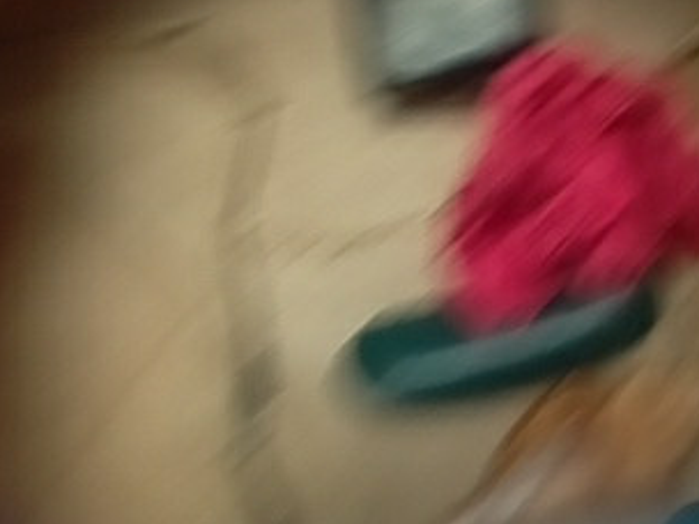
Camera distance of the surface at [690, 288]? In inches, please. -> 6.7 in, roughly.
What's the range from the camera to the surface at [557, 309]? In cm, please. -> Its depth is about 16.8 cm.
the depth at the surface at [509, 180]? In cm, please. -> Somewhere near 16.3 cm.
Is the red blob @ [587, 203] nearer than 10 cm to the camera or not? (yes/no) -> No.
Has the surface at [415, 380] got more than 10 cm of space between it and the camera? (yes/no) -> Yes.
